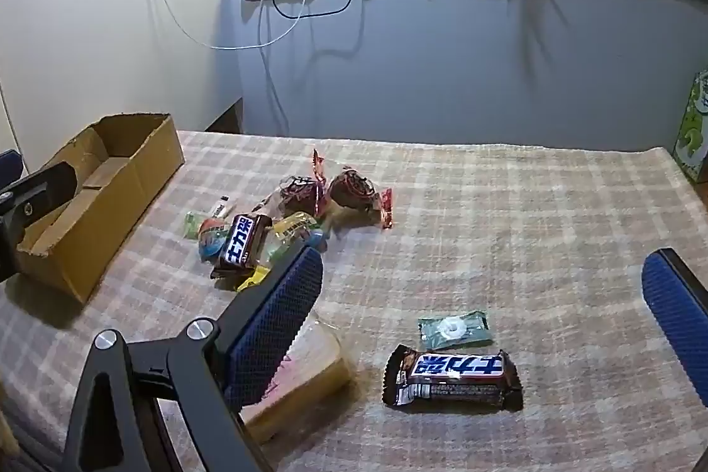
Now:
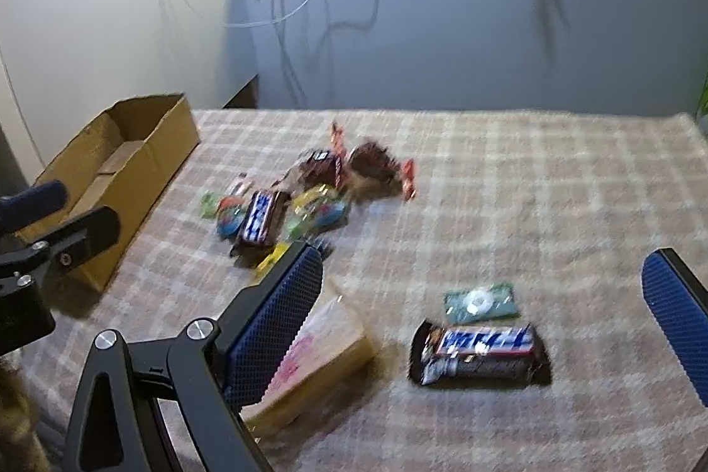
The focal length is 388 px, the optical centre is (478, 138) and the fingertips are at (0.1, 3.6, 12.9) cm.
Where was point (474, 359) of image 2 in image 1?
[447, 383]
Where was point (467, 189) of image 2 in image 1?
[444, 219]
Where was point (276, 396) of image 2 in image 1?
[256, 412]
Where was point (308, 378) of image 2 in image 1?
[286, 397]
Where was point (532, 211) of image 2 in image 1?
[506, 241]
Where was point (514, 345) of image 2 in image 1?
[486, 370]
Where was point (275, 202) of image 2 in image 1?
[256, 226]
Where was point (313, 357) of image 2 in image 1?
[291, 376]
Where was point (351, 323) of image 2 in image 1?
[328, 346]
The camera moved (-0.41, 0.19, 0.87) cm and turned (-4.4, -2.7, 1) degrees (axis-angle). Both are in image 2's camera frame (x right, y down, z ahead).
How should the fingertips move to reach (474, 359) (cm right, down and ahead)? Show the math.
In image 1: (447, 383)
Lens distortion: too large to triangulate
Depth by eye ≈ 18.9 cm
Right of the camera ≈ -0.3 cm
Down from the camera ≈ 12.2 cm
From the fingertips = (right, down, depth) - fingertips = (-0.3, 12.2, 18.9) - (0.1, 3.6, 12.9) = (-0.4, 8.6, 6.0) cm
If I closed now, would that point be between the fingertips? no
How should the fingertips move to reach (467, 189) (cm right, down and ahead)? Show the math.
In image 1: (444, 219)
Lens distortion: small
With the camera's turn undone = (444, 219) rotated by (4.4, 2.7, -1) degrees = (464, 189)
Disparity in x = 464 - 467 = -3 px, too small to triangulate
Depth by eye ≈ 34.2 cm
Right of the camera = (x - centre x) × depth / focal length = (467 - 478) × 34.2 / 388 = -1.0 cm
Down from the camera = (y - centre y) × depth / focal length = (189 - 138) × 34.2 / 388 = 4.5 cm
From the fingertips = (right, down, depth) - fingertips = (-1.0, 4.5, 34.2) - (0.1, 3.6, 12.9) = (-1.1, 0.9, 21.3) cm
If I closed now, would that point be between the fingertips? no
